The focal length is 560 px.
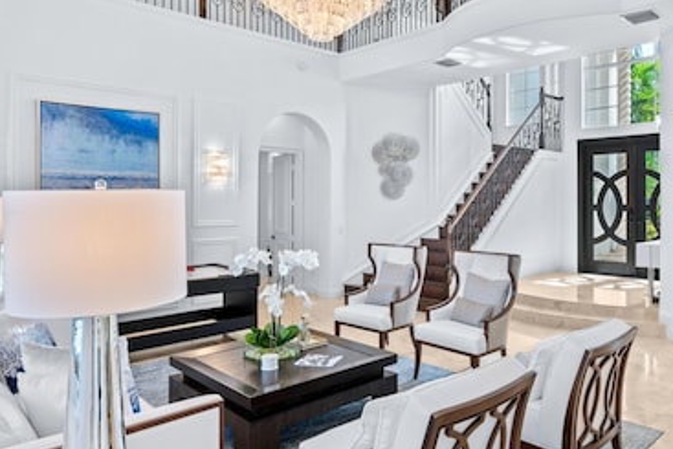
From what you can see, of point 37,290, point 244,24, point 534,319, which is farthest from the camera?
point 244,24

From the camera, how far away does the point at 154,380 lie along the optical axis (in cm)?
499

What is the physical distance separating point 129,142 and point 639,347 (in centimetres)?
569

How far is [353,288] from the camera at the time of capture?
7.47 m

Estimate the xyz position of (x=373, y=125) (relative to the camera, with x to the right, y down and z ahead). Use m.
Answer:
(0.59, -1.53, 8.51)

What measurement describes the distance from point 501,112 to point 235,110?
6.01 m

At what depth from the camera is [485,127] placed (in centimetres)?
1000

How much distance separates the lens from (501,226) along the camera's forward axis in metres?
8.28

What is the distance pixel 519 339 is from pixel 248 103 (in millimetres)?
4339

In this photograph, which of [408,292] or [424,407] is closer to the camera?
[424,407]

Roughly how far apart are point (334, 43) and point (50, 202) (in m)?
7.17

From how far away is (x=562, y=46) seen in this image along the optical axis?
595cm

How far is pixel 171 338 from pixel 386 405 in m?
3.98

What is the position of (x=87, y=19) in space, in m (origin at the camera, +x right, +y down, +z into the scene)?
(-2.50, -2.12, 6.05)

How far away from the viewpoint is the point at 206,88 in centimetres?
686

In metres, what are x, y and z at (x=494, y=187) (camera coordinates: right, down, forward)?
(2.46, -0.57, 8.41)

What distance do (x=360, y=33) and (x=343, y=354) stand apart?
5.64 meters

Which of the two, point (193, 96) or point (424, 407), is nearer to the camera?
point (424, 407)

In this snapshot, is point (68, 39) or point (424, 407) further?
point (68, 39)

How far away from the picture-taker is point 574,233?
9.07 meters

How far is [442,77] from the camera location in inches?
309

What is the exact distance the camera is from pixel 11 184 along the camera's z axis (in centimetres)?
575

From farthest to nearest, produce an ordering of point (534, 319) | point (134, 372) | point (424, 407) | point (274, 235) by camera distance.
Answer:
point (274, 235)
point (534, 319)
point (134, 372)
point (424, 407)
